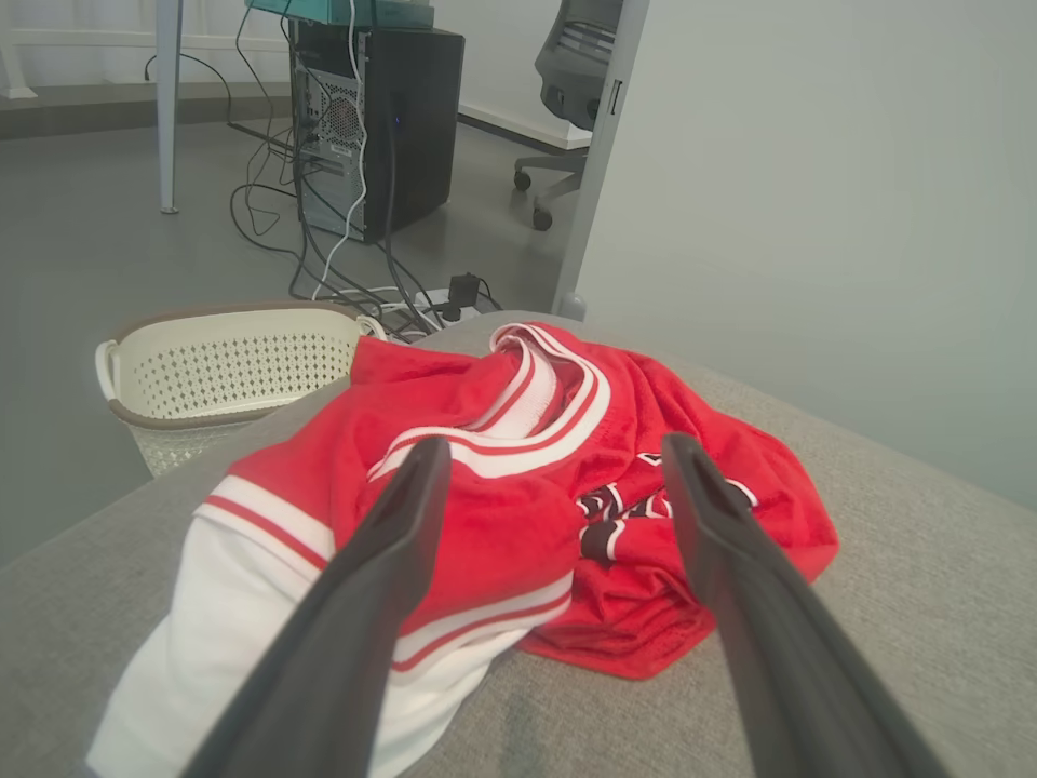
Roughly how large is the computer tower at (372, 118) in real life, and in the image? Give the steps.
Real span ≈ 46.5 cm
Opposite edges: (364, 241), (377, 43)
Span in pixels = √((377 - 364)² + (241 - 43)²) = 198 px
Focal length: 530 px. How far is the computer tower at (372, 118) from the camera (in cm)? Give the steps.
Depth = focal length × real span / span in pixels = 530 × 46.5 / 198 = 124.5 cm
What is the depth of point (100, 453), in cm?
73.4
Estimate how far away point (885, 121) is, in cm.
49.0
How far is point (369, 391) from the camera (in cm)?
21.3
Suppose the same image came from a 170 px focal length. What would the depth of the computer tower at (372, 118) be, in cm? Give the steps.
Depth = focal length × real span / span in pixels = 170 × 46.5 / 198 = 39.9 cm
